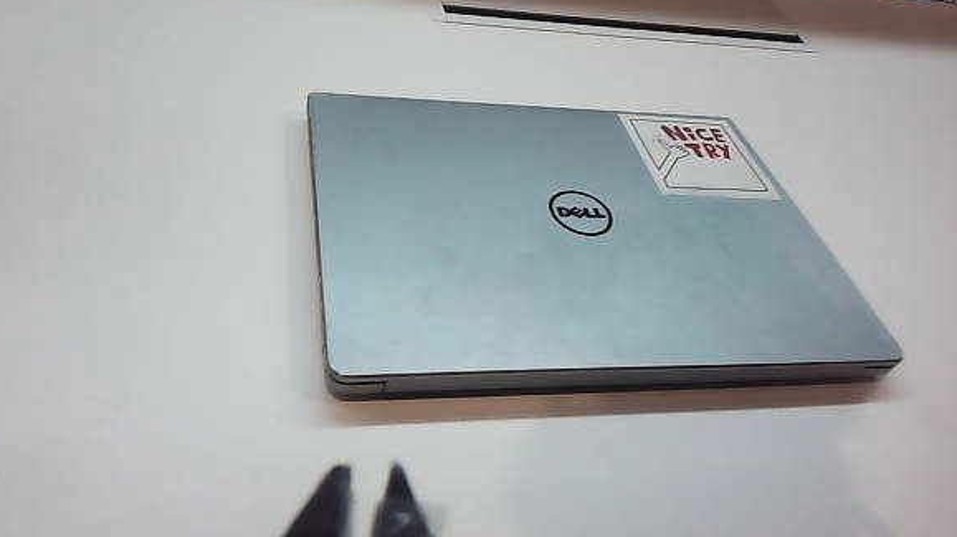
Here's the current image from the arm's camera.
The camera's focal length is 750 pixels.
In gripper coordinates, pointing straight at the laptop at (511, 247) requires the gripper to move down.
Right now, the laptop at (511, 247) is 342 mm from the gripper tips.
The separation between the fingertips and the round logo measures 387 mm.
